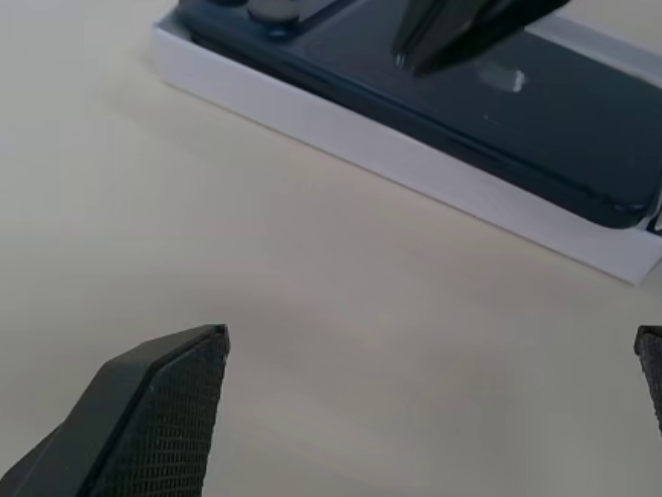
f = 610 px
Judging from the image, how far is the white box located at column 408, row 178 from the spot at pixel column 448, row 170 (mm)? 14 mm
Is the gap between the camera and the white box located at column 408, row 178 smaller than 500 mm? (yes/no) Yes
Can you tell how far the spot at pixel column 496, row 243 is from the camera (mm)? 186 mm
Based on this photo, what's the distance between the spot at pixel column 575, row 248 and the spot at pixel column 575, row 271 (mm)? 7 mm
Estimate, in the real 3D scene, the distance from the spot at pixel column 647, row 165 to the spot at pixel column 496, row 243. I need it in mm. 50 mm
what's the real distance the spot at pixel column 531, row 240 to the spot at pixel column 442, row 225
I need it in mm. 29 mm
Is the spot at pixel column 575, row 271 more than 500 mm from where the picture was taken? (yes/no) No
